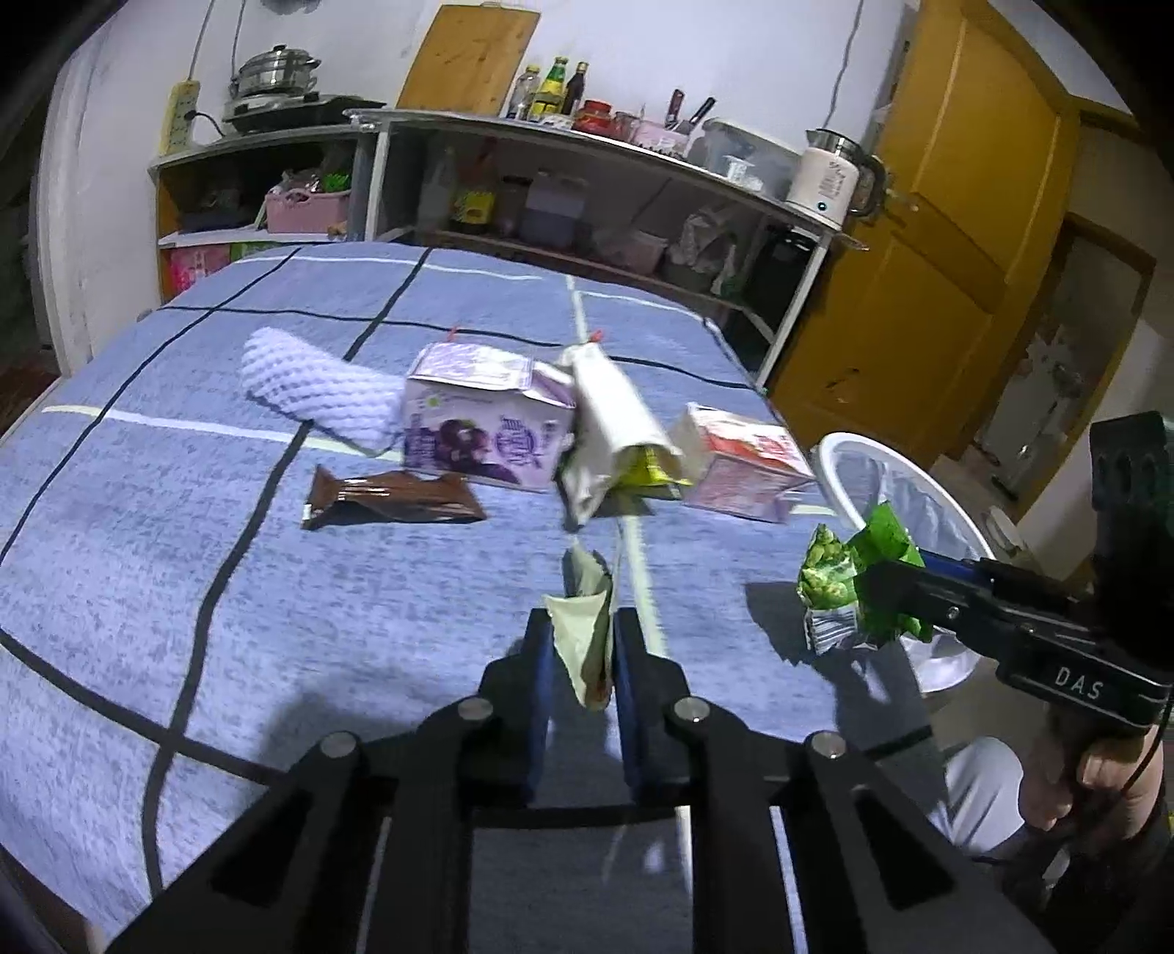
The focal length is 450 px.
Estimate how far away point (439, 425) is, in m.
0.184
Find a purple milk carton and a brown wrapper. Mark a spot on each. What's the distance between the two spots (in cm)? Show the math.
Purple milk carton: pixel (483, 412), depth ~ 18.2 cm
Brown wrapper: pixel (397, 494), depth ~ 16.9 cm
Gap in the image plane ~ 4.7 cm
Depth gap = 18.2 - 16.9 = 1.3 cm
Distance = sqrt(gap in the image plane**2 + depth gap**2) = sqrt(4.7**2 + 1.3**2) = 4.9 cm
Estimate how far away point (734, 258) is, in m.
1.093
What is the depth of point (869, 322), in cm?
102.1
